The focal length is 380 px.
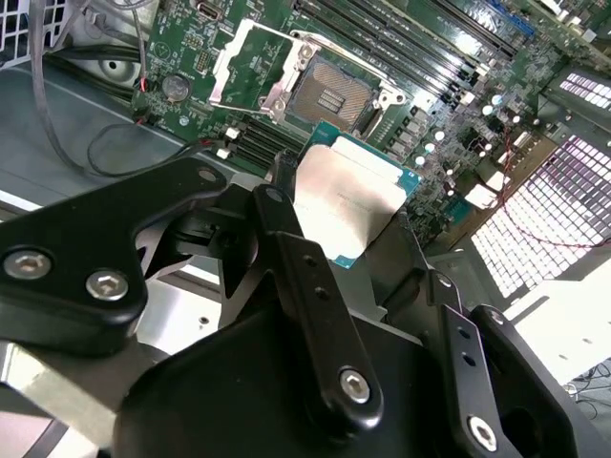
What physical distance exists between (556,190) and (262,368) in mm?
288

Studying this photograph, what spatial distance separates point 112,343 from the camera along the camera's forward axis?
0.062m

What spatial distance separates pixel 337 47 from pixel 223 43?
0.085 metres

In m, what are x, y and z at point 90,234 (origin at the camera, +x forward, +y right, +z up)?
(0.070, -0.040, -0.001)

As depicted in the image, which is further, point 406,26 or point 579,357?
point 579,357

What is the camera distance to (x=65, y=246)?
65 mm

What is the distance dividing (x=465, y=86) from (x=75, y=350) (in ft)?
1.015

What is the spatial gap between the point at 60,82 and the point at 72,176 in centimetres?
12.0

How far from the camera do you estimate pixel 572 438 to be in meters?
0.080

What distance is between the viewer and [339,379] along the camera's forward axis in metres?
0.063

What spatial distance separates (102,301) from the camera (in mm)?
60

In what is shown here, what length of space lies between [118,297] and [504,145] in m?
0.332

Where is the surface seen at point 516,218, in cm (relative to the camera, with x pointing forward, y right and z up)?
(29.8, 16.8, 0.7)

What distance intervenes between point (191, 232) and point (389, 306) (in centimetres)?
7.1

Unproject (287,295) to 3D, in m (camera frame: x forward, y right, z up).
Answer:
(0.078, -0.003, -0.014)

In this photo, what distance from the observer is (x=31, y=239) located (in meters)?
0.063

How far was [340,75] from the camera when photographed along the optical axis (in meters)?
0.291

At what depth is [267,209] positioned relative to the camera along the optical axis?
103mm

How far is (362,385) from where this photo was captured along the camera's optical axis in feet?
0.209

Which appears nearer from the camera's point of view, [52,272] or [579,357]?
[52,272]

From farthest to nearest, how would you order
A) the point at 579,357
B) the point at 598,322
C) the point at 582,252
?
the point at 579,357 > the point at 598,322 > the point at 582,252

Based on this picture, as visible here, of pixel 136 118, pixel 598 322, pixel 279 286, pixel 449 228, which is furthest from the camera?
pixel 598 322

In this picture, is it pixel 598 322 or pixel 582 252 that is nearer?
pixel 582 252
